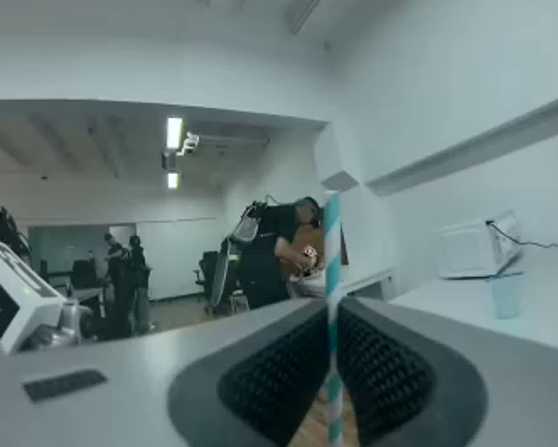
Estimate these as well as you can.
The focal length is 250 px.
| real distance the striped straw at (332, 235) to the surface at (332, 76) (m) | 2.7 |
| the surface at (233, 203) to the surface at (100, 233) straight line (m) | 3.4 |
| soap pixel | No soap in view |
